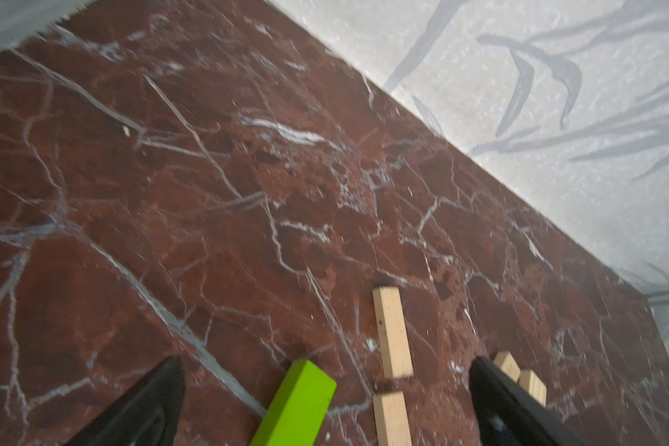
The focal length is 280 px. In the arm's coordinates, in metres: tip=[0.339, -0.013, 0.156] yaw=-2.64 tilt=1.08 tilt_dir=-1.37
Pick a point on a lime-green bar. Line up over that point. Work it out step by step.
Lime-green bar: at (287, 432)
Spot straight below the gripper: (227, 387)
Offset right in the picture: about 0.037 m
Offset up in the picture: about -0.025 m
Picture right, in the arm's axes = (cos(yaw), sin(yaw)) = (cos(-2.64), sin(-2.64)) = (-0.877, -0.481)
Picture up, in the arm's axes = (-sin(yaw), cos(yaw)) = (0.481, -0.877)
Move = offset right * picture right + offset up * picture up = 0.037 * (-0.877, -0.481) + (-0.025) * (0.481, -0.877) = (-0.044, 0.004) m
New position = tip + move = (0.339, -0.013) + (-0.044, 0.004) = (0.295, -0.009) m
Length of the move = sqrt((-0.044)^2 + 0.004^2) = 0.044 m
Lined up before the move (within 0.02 m)? 0.044 >= 0.02, so no
